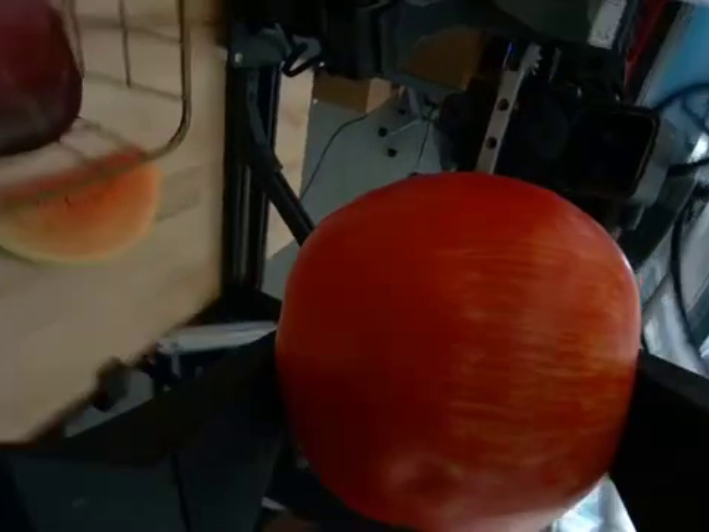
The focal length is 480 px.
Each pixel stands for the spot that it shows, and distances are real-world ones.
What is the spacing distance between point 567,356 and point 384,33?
0.417 meters

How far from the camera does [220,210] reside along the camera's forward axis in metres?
0.585

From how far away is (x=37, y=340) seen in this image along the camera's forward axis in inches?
16.34

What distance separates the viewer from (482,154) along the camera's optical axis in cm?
25.7

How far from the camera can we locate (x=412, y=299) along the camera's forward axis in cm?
6.6

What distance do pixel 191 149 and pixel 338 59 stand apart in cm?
17.5

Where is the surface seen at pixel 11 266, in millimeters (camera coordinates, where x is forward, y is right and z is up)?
(370, -251, -1)

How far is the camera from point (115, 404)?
0.532 m

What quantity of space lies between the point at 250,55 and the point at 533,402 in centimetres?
49.5

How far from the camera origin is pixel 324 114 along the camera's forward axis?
2719 millimetres

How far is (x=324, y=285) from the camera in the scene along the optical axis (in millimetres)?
74

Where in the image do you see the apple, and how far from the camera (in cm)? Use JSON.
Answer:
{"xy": [458, 348], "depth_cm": 6.4}

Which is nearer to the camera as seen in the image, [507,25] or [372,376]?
[372,376]

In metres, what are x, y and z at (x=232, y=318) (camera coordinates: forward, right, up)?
(0.631, -0.156, -0.068)

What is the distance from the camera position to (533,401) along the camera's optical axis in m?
0.063

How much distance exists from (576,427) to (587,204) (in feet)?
0.710

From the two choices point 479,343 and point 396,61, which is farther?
point 396,61

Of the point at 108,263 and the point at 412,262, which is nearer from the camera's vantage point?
the point at 412,262
